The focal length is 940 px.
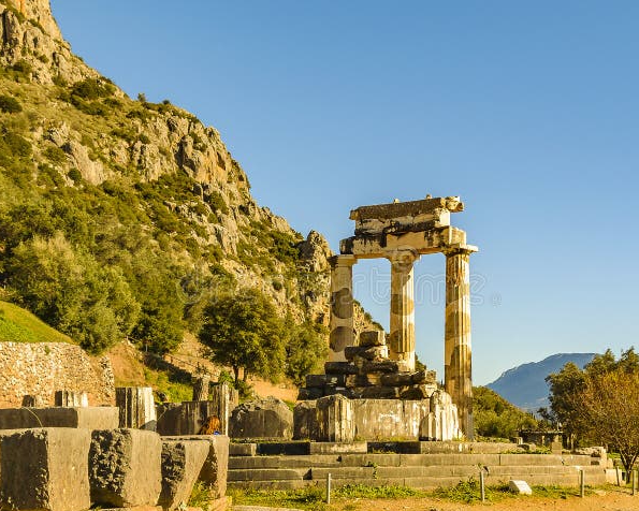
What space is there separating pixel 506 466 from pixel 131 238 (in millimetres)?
45573

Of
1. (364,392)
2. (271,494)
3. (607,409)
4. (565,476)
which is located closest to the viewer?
(271,494)

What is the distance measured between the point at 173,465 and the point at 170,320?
5000 cm

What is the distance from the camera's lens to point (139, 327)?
54.8 meters

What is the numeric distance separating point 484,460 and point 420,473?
197 cm

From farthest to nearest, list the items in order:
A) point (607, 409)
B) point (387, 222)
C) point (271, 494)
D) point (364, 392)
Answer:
point (607, 409), point (387, 222), point (364, 392), point (271, 494)

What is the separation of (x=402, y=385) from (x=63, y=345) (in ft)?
41.8

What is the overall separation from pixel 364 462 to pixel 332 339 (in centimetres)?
1345

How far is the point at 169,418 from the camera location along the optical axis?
22786 millimetres

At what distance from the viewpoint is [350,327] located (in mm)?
33565

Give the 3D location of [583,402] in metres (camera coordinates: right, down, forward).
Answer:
(12.86, 7.13, 45.28)

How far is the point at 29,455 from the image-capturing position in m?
5.77

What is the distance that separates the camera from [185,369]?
54.7m

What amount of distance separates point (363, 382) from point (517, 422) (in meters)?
25.2

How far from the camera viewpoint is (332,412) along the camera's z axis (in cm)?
2058

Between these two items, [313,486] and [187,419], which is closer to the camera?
[313,486]

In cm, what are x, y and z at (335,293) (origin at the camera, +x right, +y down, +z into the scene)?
(58, 137, 3363)

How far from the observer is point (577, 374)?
59079 mm

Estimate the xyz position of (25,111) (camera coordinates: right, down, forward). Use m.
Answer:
(-24.36, -11.95, 78.44)

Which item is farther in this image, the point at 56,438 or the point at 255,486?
the point at 255,486

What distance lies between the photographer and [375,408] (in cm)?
2277

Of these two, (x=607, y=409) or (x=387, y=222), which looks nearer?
(x=387, y=222)

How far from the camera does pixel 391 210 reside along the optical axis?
1310 inches
